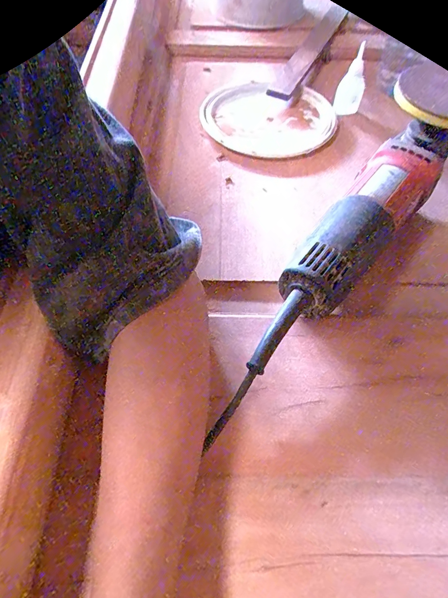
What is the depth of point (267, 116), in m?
0.47
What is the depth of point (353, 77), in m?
0.44
